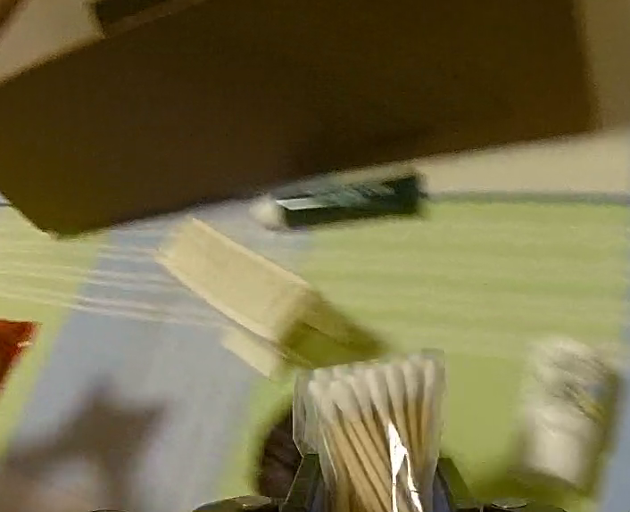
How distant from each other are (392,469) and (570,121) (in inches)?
8.06

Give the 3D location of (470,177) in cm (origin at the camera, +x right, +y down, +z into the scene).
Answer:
(7.0, -3.6, 29.5)

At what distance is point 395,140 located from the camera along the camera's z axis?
29.7 cm

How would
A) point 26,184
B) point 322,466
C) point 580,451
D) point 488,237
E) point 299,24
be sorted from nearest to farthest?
point 322,466 < point 580,451 < point 299,24 < point 488,237 < point 26,184

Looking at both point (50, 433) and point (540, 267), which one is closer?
point (540, 267)

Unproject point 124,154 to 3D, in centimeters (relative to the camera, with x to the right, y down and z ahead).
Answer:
(-9.7, -5.2, 32.7)

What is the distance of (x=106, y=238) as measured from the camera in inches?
15.15

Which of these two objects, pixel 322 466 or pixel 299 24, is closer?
pixel 322 466

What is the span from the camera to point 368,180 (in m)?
0.310

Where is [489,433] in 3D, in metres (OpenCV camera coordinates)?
(0.062, 0.063, 0.227)

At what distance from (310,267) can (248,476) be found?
100mm

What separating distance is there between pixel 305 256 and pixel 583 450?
16.2 cm

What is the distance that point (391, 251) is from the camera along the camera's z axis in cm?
29.2

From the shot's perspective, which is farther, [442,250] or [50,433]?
[50,433]

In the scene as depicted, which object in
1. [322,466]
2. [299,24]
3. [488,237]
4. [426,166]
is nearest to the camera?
[322,466]

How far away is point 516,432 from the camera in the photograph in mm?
223

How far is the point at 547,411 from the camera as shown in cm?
19.6

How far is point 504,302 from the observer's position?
0.254m

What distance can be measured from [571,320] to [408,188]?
99 millimetres

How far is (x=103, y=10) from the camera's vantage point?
1.308 feet

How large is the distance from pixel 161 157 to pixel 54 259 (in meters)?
0.124

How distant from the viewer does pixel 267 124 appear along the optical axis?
29.8 cm

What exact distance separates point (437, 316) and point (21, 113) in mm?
224
